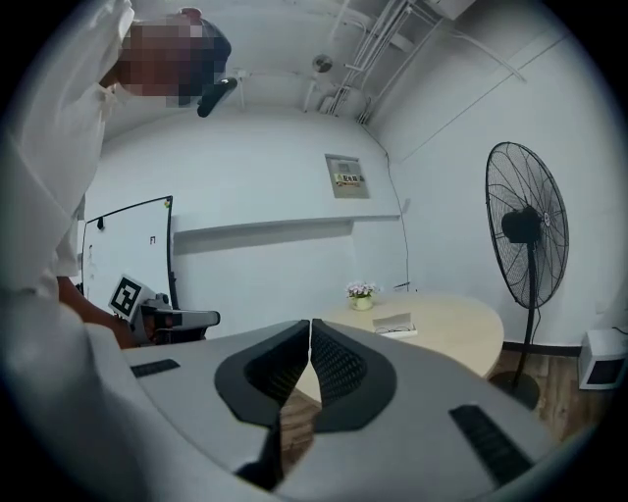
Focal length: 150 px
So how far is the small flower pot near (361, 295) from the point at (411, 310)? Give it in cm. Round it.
29
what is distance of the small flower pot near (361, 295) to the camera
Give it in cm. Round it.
84
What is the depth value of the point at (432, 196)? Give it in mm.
1258
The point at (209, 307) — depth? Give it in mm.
1087
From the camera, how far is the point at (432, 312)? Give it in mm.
558
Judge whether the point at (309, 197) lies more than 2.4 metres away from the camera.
no
